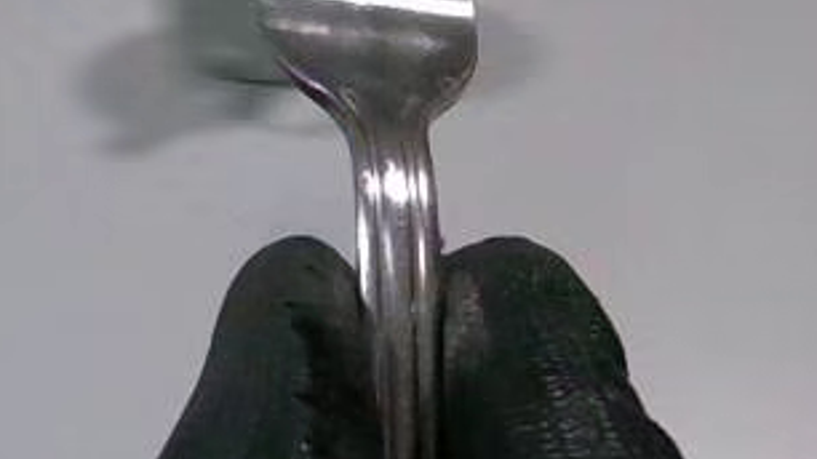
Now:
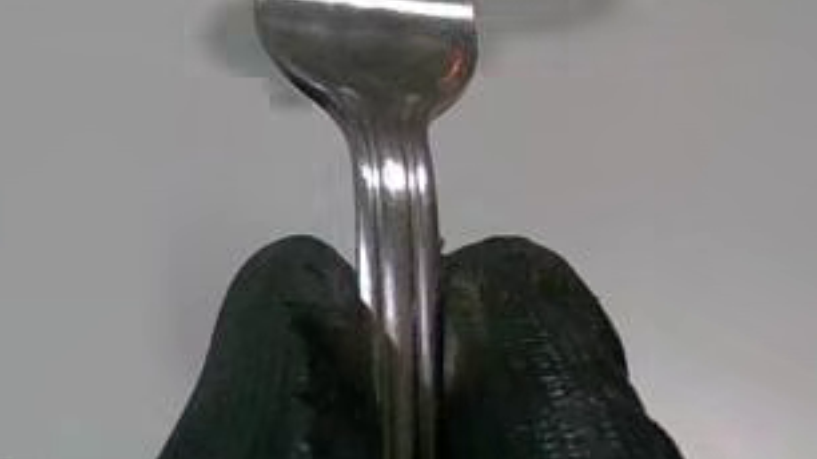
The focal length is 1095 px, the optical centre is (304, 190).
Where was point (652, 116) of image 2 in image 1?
[545, 217]
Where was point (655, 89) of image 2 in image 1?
[561, 186]
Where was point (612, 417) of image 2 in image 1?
on the gripper
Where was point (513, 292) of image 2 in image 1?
on the gripper
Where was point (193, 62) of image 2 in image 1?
[84, 102]
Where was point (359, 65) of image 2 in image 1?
moved
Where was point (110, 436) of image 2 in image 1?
out of view
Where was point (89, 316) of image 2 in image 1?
out of view
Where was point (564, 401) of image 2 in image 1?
on the gripper
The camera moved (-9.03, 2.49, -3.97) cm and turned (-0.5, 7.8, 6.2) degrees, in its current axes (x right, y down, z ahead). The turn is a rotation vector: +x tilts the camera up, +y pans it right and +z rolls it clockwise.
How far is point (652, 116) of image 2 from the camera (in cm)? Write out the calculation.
Match in image 1: (545, 217)
Lens distortion: small
With the camera's turn undone = (545, 217) rotated by (0.5, -7.8, -6.2) degrees = (394, 189)
Parallax in x = 394 − 652 = -258 px
Pixels from centre = 394 − 304 = 90 px
Depth = (focal length × move right − pixels from centre × move ahead) / parallax = (1095 × (-9.03) − 90 × (-3.97)) / (-258) = (-9887.85 − (-357.3)) / (-258) = -9530.55 / (-258) = 36.9 cm
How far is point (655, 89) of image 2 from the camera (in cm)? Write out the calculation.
Match in image 1: (561, 186)
Lens distortion: small
With the camera's turn undone = (561, 186) rotated by (0.5, -7.8, -6.2) degrees = (406, 157)
Parallax in x = 406 − 655 = -249 px
Pixels from centre = 406 − 304 = 102 px
Depth = (focal length × move right − pixels from centre × move ahead) / parallax = (1095 × (-9.03) − 102 × (-3.97)) / (-249) = (-9887.85 − (-404.94)) / (-249) = -9482.91 / (-249) = 38.1 cm
